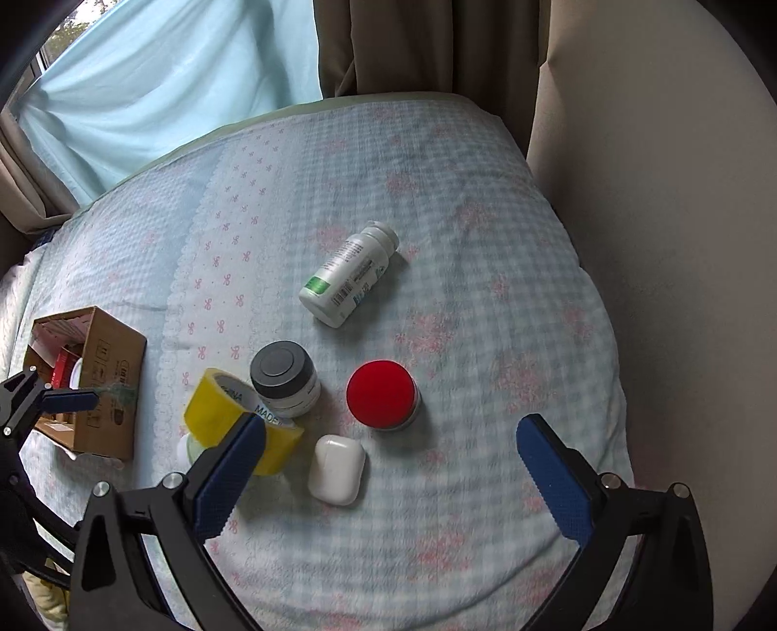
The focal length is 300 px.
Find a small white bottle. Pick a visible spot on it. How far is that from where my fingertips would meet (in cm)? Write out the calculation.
Where the fingertips would meet: pixel (391, 415), depth: about 12.9 cm
Small white bottle: pixel (341, 283), depth: about 25.6 cm
Forward = object depth - fingertip depth = 25.6 - 12.9 = 12.7 cm
Right of the fingertips: about -4.3 cm
Down from the fingertips: about -7.9 cm
Straight-line distance = sqrt(forward^2 + right^2 + down^2) = sqrt(12.7^2 + (-4.3)^2 + (-7.9)^2) = 15.6 cm
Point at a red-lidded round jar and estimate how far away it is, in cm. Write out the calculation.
Position in the image: (381, 393)
Edges: (346, 395), (419, 395)
Size in pixels = 419 - 346 = 73 px
True size: about 5.6 cm
Distance from the camera = focal length * true size / size in pixels = 300 * 5.6 / 73 = 23.0 cm
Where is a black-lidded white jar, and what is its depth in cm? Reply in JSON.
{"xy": [284, 377], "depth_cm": 21.9}
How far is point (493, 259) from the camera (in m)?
0.299
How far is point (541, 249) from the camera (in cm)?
30.7
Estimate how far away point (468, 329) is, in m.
0.270
